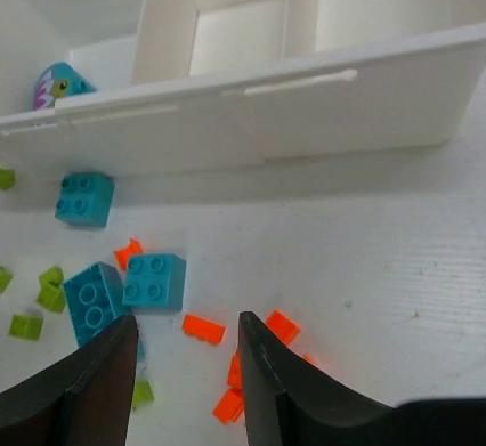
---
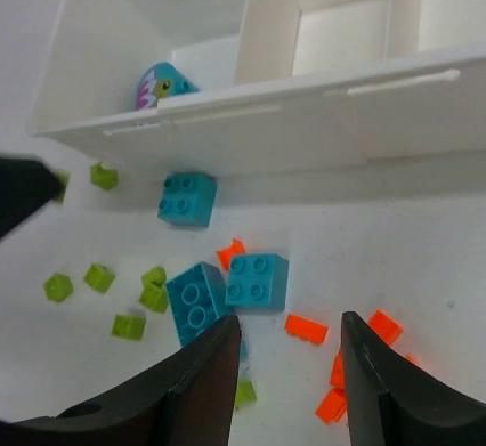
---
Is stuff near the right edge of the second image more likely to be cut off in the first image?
no
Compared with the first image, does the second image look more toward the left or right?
left
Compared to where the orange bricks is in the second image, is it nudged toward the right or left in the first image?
left
